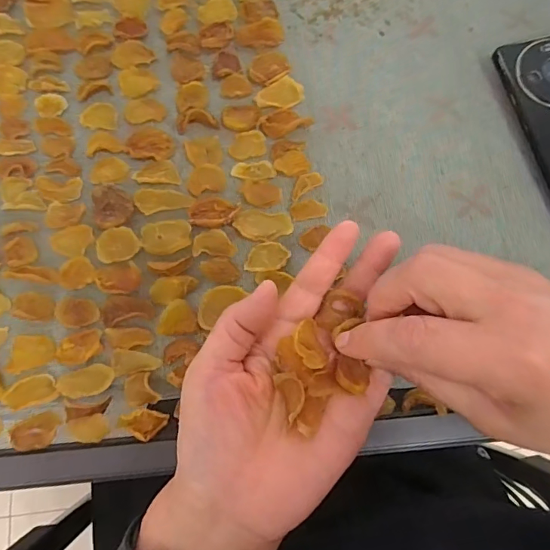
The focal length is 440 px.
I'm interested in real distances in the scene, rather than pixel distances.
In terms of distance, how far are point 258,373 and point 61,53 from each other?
0.312m

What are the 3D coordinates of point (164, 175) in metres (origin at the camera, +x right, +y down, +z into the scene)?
(-0.083, -0.075, 0.327)

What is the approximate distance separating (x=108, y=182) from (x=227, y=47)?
0.489 ft

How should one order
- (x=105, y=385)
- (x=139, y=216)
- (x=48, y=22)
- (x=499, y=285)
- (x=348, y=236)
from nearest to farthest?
(x=499, y=285) < (x=348, y=236) < (x=105, y=385) < (x=139, y=216) < (x=48, y=22)

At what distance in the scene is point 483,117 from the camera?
0.349 metres

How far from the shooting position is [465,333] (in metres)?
0.177

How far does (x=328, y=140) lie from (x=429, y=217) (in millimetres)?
97

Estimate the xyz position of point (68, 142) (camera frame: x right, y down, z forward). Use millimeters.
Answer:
(-158, -102, 333)

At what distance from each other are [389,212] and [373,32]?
0.167 metres

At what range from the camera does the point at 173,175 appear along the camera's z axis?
329 mm

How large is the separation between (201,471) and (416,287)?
5.02 inches

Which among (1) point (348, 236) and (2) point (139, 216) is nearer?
(1) point (348, 236)

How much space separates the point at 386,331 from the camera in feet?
0.637

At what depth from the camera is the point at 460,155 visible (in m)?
0.343

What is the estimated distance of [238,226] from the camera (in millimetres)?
318

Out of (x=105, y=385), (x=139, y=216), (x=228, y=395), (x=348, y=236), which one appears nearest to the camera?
(x=228, y=395)

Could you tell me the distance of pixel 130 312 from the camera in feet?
0.979

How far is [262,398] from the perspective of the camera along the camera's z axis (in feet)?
0.729

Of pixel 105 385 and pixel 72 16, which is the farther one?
pixel 72 16

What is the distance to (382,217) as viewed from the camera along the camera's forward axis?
1.086 feet

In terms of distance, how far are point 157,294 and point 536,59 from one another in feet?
1.108

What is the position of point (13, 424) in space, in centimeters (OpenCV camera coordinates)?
(-16.3, 9.3, 27.7)
